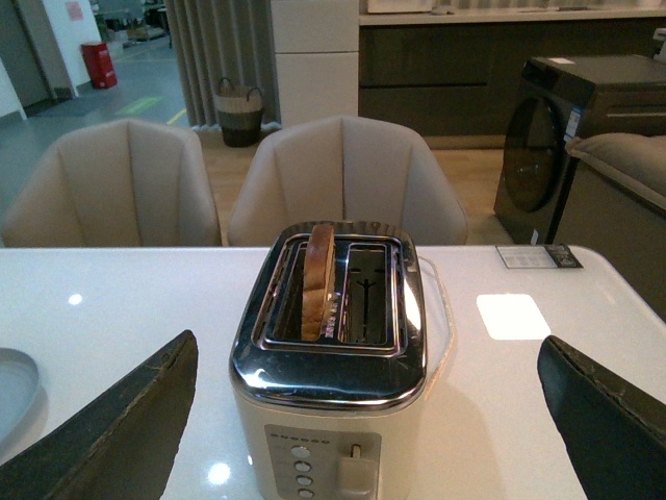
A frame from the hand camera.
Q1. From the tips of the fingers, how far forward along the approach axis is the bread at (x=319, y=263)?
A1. 22.8cm.

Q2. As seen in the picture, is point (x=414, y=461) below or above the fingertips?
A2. Below.

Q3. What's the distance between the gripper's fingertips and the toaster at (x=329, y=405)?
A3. 19.4cm.

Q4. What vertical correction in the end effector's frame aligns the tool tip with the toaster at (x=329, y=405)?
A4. 15.6cm down.

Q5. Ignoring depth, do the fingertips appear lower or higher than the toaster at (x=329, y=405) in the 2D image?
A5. Higher.

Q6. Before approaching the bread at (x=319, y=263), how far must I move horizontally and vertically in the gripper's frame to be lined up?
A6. 2.0cm to the left; 11.4cm down.

